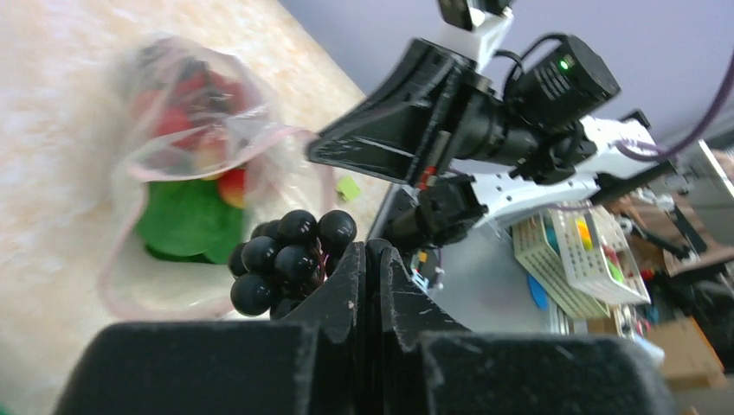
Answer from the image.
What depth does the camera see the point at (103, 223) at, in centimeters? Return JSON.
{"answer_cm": 32.7}
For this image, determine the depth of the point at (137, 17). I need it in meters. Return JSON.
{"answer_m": 0.445}
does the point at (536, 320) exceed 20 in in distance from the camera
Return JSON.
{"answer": true}
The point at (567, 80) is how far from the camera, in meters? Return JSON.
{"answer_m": 0.274}
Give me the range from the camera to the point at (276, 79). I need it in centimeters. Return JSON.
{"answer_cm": 57.4}
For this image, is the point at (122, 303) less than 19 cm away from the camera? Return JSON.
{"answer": false}
